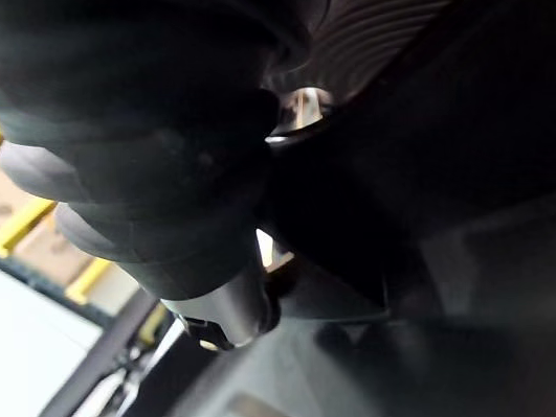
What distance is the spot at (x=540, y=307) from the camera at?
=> 6.4 cm
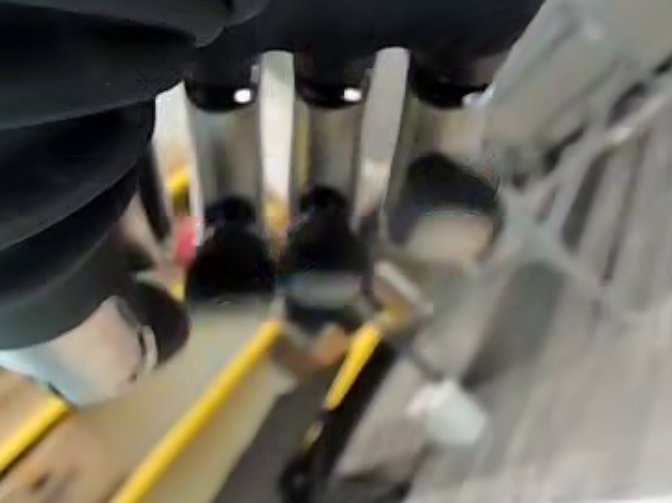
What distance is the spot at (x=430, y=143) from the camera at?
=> 10.7 cm
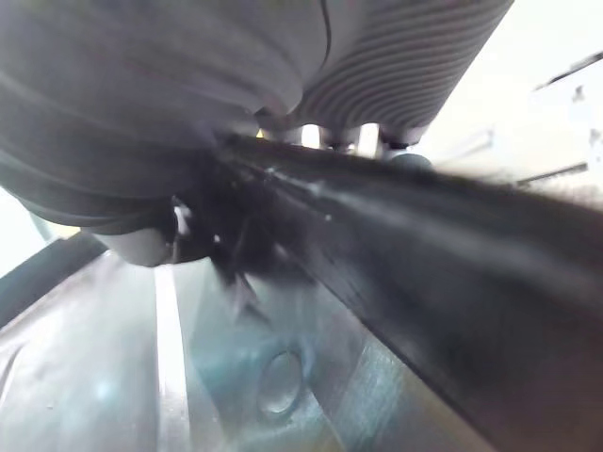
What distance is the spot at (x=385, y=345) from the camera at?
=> 4.7 cm
